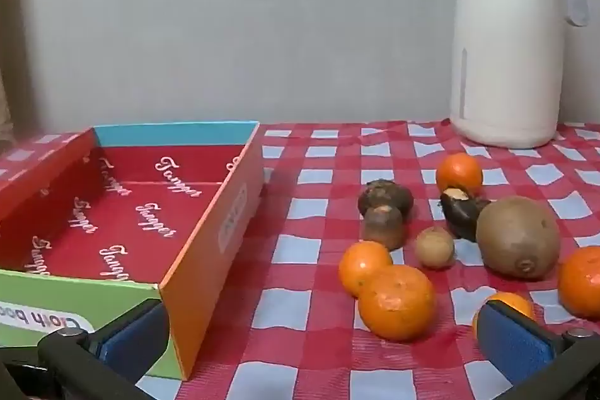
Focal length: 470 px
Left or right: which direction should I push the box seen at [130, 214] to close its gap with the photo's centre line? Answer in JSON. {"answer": "right"}
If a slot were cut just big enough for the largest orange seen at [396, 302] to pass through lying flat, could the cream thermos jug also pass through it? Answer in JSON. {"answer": "no"}
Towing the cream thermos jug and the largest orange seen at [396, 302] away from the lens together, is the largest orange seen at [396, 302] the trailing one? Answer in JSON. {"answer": "yes"}
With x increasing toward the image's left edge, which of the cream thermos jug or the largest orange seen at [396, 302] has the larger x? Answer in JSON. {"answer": "the largest orange"}
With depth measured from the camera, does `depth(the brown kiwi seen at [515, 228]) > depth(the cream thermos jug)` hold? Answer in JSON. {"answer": "no"}
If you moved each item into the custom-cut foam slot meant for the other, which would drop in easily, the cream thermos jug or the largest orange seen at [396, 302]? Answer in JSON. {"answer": "the largest orange"}
